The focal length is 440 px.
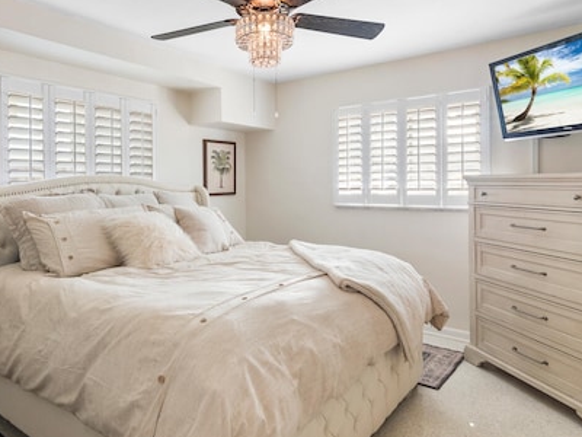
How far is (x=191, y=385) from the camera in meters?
1.37

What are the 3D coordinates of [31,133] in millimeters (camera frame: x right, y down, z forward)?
(-1906, -623, 3001)

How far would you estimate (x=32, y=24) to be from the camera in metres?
2.55

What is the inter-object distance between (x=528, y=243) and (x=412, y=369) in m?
1.05

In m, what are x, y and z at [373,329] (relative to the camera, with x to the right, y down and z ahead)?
(0.36, 0.50, 2.08)

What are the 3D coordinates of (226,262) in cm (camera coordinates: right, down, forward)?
(-40, 26, 266)

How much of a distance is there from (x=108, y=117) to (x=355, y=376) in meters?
2.85

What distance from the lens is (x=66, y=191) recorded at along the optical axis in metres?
3.05

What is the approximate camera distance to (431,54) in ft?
12.8

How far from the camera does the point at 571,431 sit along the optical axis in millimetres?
2542

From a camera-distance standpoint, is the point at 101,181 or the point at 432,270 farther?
the point at 432,270

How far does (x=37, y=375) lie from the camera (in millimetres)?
1867

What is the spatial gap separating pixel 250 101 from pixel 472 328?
114 inches

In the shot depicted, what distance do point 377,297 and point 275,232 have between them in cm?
288

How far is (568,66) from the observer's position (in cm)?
286

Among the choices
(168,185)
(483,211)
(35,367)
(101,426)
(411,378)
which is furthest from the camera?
(168,185)

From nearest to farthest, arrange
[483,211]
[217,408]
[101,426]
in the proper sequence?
[217,408] → [101,426] → [483,211]

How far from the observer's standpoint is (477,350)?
3.34 metres

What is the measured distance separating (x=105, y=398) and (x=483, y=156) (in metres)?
3.30

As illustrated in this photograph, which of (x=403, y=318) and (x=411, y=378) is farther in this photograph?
(x=411, y=378)

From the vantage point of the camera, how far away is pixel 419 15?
9.87ft

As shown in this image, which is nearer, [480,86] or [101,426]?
[101,426]

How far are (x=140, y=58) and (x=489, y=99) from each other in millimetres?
2824
